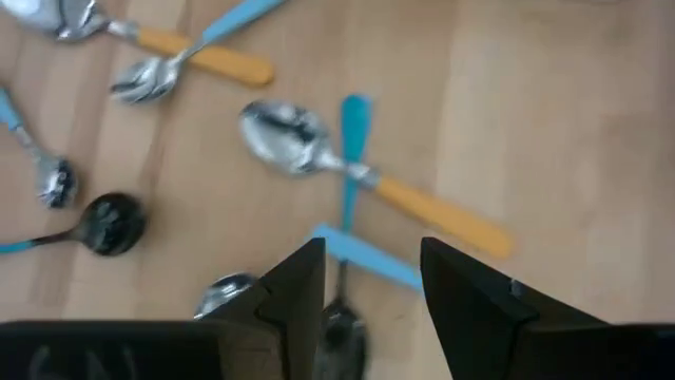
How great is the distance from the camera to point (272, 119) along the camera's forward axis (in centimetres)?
21.4

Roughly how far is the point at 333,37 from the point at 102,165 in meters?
0.18

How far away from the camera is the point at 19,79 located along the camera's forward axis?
24.3 cm

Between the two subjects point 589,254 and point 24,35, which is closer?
point 589,254

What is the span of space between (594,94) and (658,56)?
50 millimetres

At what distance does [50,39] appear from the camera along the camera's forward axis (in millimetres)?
244

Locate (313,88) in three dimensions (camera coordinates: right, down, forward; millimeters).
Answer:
(-18, -72, 236)

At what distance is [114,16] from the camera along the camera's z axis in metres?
0.24

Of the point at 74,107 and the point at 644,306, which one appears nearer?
the point at 644,306

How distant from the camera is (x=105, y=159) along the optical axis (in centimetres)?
23.6

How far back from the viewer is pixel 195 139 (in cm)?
23.5

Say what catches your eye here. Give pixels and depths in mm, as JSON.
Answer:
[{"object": "crossed orange-handled spoon", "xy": [315, 148], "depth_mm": 218}, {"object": "blue handle", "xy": [354, 158], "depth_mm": 228}]

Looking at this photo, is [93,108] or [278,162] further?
[93,108]

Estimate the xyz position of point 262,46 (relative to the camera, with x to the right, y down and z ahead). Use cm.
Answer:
(-5.4, -10.2, 23.9)

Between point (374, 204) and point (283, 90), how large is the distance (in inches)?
3.96

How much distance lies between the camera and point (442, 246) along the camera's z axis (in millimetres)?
98

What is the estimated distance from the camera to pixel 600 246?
222 mm

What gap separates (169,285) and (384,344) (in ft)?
0.48
